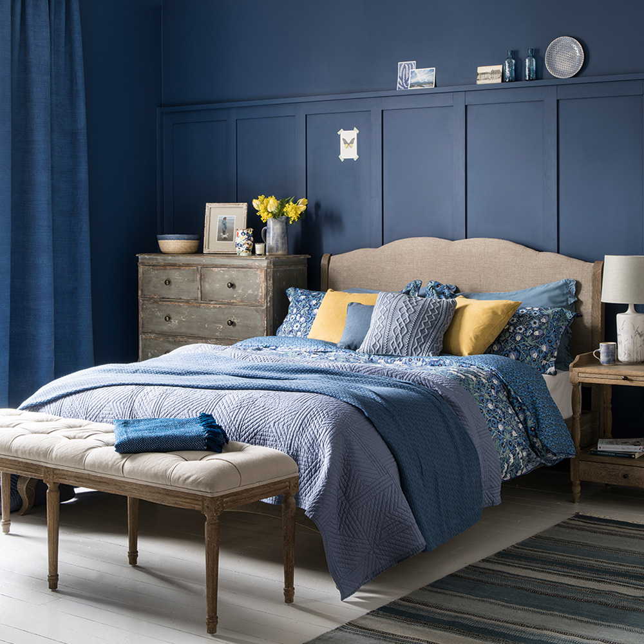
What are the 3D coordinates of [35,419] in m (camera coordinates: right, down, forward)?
(-1.10, 0.37, 3.38)

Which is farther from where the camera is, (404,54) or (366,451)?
(404,54)

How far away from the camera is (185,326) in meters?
5.41

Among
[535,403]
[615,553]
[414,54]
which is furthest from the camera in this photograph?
[414,54]

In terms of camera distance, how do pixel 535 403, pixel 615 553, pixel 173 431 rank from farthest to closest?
1. pixel 535 403
2. pixel 615 553
3. pixel 173 431

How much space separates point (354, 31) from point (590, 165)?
1.66m

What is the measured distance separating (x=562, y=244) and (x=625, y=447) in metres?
1.19

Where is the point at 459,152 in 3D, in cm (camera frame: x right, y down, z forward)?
(77, -95, 496)

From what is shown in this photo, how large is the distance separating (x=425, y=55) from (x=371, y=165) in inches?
27.4

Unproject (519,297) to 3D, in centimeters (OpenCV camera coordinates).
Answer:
(103, -13, 461)

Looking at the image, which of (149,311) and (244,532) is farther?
(149,311)

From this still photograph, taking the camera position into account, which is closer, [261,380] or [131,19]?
[261,380]

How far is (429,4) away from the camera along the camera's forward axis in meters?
5.02

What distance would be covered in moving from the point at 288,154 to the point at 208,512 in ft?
11.2

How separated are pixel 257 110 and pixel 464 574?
139 inches

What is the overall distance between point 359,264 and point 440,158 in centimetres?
78

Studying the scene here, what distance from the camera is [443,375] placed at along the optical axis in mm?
3580

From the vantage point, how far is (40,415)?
343 cm

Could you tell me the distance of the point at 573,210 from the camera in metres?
4.66

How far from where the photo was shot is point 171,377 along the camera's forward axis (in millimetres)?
3668

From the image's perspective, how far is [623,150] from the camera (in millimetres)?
4504

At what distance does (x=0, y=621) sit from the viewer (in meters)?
2.68

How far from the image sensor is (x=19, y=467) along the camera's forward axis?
305 cm
